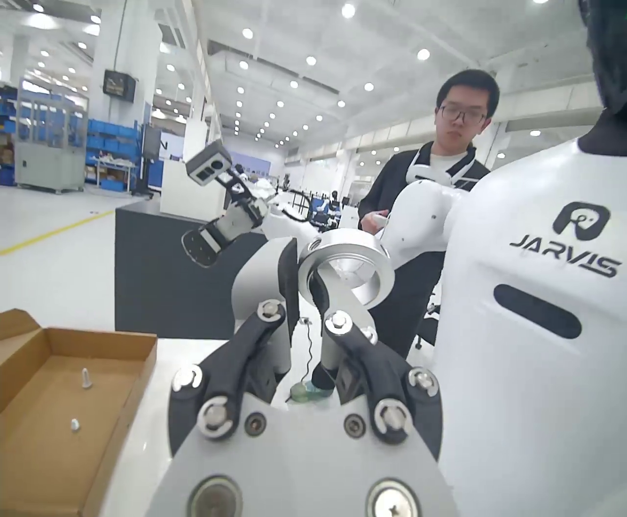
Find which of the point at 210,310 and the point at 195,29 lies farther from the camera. the point at 195,29
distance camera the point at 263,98 about 6.6 metres
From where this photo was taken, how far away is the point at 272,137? about 7.0 metres
